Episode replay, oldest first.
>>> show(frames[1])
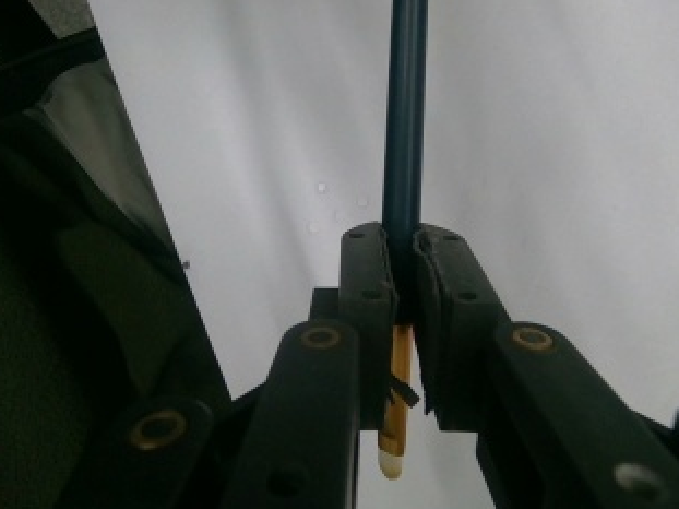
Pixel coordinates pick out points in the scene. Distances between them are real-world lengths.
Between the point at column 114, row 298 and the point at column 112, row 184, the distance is 0.070 metres.
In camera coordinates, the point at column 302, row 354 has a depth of 0.070 metres.
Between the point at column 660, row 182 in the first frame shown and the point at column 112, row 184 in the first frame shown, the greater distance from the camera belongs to the point at column 112, row 184 in the first frame shown.
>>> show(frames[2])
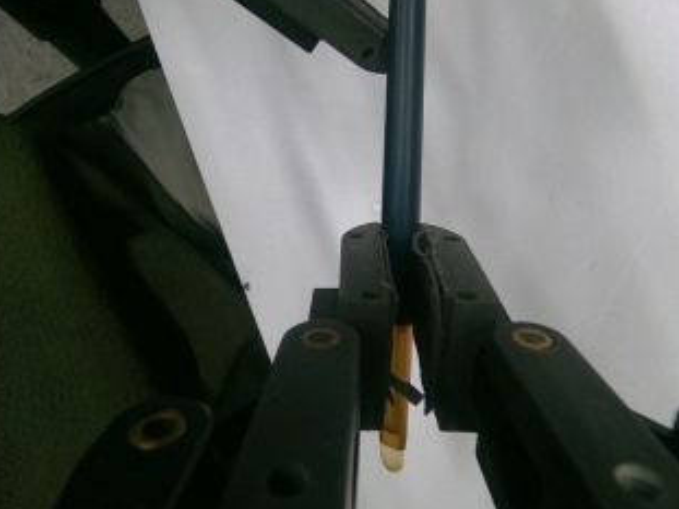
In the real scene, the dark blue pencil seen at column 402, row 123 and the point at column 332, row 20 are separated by 0.032 metres, point to point.
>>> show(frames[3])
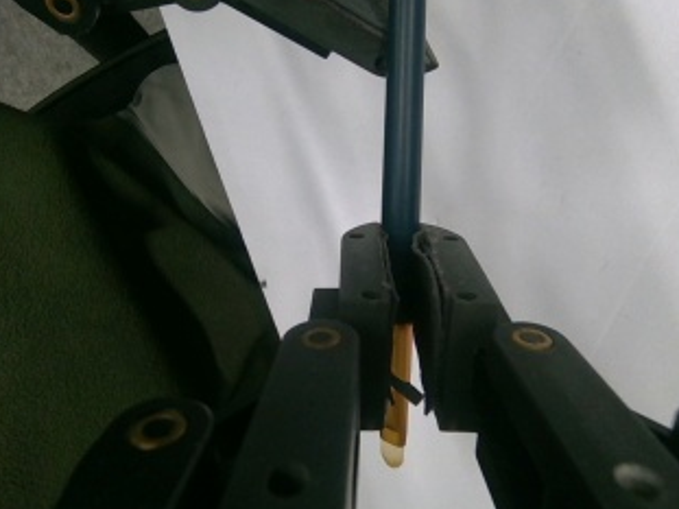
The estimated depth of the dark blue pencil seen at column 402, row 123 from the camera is 0.105 metres.
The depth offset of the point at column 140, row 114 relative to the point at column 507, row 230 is 0.147 metres.
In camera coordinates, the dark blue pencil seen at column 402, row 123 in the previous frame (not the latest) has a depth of 0.105 metres.
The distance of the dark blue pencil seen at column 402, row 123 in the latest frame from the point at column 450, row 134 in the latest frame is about 0.064 metres.
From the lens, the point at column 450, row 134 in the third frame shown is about 0.163 metres away.
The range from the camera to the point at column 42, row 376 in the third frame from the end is 0.210 metres.
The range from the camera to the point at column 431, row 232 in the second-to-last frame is 0.113 metres.
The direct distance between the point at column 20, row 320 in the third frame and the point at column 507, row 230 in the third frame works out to 0.212 metres.
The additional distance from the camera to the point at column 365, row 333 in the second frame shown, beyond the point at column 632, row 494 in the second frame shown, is 0.034 metres.
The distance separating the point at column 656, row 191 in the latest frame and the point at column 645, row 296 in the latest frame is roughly 0.034 metres.
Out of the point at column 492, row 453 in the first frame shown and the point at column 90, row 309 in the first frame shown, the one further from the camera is the point at column 90, row 309 in the first frame shown.
